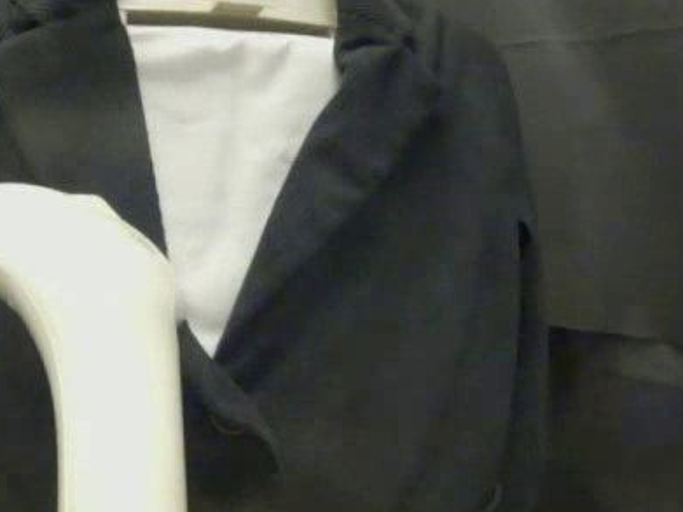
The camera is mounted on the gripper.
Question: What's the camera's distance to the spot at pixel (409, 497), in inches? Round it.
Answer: Along the camera's viewing axis, the spot at pixel (409, 497) is 13 inches out.

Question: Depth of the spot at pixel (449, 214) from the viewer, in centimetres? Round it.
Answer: Seen from the camera, the spot at pixel (449, 214) lies at a depth of 35 centimetres.

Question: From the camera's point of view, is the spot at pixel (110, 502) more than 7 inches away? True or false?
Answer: false

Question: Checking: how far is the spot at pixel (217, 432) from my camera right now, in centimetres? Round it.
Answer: Along the camera's viewing axis, the spot at pixel (217, 432) is 28 centimetres out.

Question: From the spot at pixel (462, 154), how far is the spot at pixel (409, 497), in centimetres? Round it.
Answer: The spot at pixel (462, 154) and the spot at pixel (409, 497) sit about 25 centimetres from each other.

